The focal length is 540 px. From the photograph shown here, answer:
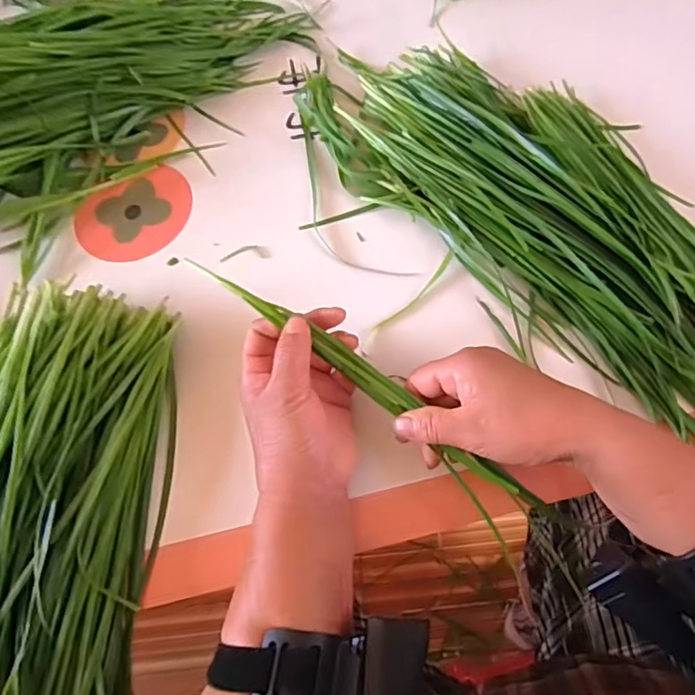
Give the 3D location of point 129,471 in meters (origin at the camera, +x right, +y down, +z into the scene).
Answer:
(-0.136, 0.080, 0.379)

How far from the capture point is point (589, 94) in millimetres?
462

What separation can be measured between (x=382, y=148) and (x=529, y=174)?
11.8 centimetres

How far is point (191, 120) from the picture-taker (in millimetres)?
518

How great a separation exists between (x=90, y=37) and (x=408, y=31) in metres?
0.277

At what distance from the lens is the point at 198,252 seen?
45.6 cm

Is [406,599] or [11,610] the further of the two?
[406,599]

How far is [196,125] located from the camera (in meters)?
0.515

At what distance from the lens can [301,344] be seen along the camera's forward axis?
1.093ft

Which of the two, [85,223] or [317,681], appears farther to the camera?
[85,223]

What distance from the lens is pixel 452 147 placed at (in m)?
0.413

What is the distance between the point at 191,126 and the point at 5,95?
0.132 metres

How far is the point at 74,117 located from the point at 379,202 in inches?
10.43

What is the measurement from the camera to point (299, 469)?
0.319 meters

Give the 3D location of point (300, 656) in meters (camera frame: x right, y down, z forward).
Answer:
(-0.020, 0.154, 0.277)

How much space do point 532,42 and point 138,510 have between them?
0.509 m

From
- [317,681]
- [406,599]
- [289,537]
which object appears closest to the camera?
[317,681]

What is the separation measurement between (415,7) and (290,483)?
1.568ft

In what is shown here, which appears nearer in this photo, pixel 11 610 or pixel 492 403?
pixel 492 403

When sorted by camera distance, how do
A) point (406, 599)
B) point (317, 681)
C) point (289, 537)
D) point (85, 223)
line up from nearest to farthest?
point (317, 681), point (289, 537), point (85, 223), point (406, 599)

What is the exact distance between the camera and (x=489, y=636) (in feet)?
2.987

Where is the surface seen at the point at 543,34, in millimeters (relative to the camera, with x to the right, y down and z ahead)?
(188, -297, 493)

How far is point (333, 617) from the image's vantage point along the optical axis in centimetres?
30.1
